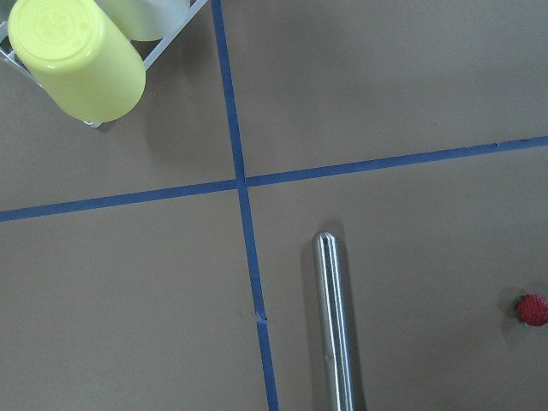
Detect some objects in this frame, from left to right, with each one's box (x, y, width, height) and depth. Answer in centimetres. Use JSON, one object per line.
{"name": "white dish rack", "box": [0, 0, 207, 128], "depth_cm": 38.1}
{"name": "yellow cup", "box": [9, 0, 137, 122], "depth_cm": 23.9}
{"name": "silver metal rod", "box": [313, 232, 41, 179], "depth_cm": 38.4}
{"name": "red strawberry", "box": [515, 295, 33, 31], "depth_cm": 38.2}

